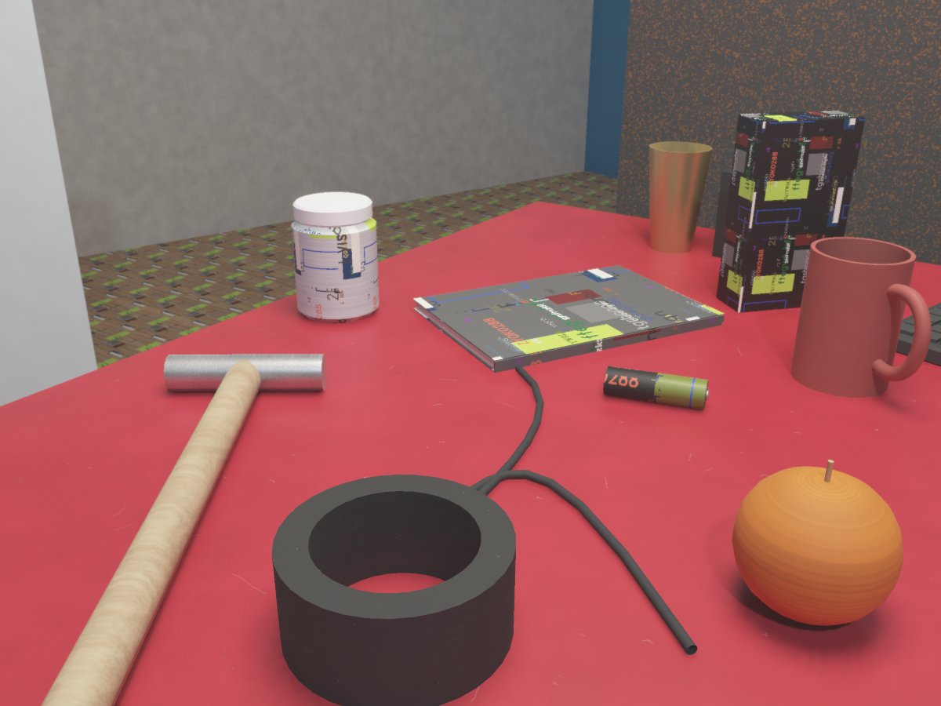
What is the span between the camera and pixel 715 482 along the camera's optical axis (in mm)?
523

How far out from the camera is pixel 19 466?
1.757 feet

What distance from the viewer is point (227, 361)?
0.621 m

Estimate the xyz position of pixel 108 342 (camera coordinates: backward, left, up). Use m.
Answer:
(-2.830, 1.164, 0.034)

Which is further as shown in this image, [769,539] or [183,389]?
[183,389]

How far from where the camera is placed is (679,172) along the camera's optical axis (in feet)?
2.983

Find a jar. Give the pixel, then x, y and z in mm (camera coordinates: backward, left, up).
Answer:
(335, 256), at (-728, 112, 80)

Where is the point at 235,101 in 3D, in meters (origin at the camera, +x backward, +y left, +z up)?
(-3.876, 1.035, 1.108)

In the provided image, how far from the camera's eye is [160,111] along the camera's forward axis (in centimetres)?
369.1

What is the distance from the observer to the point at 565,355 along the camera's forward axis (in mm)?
690

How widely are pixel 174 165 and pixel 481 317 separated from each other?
3.405m

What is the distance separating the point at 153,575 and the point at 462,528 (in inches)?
5.66

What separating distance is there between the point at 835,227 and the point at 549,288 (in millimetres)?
257

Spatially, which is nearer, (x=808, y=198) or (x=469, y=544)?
(x=469, y=544)

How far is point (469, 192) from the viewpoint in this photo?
479.7cm

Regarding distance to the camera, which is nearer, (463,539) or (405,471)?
(463,539)

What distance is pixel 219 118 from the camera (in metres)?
3.855

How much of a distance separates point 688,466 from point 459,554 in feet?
0.602
